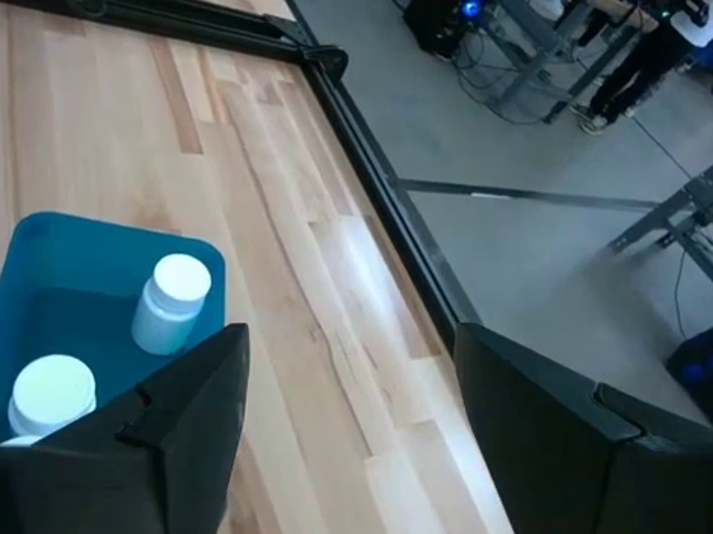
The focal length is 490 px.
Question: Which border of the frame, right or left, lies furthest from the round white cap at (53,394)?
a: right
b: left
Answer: a

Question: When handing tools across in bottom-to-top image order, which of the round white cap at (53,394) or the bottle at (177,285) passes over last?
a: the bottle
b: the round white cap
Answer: a

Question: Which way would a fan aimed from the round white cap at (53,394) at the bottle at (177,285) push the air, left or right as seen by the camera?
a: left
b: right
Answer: b

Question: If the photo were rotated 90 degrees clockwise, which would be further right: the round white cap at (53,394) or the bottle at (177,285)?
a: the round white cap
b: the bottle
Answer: b

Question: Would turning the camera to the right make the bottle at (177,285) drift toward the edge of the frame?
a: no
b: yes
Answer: b

